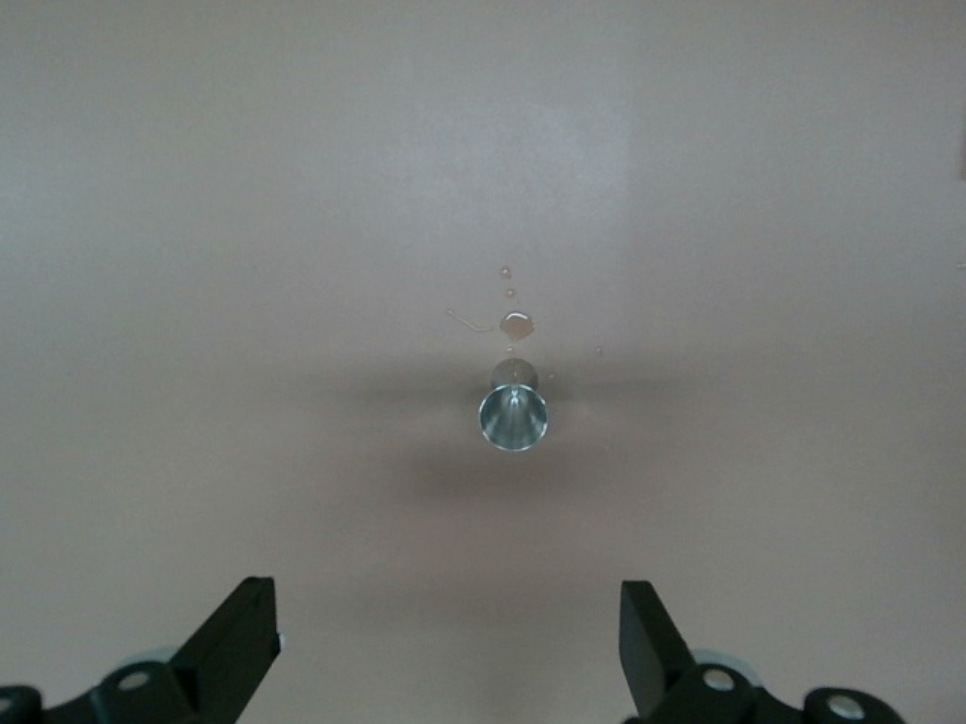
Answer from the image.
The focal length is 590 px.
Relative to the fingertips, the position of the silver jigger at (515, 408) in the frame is higher.
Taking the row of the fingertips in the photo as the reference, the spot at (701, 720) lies below it.
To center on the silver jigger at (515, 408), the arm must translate right.
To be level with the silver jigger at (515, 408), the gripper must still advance 25.5 centimeters.
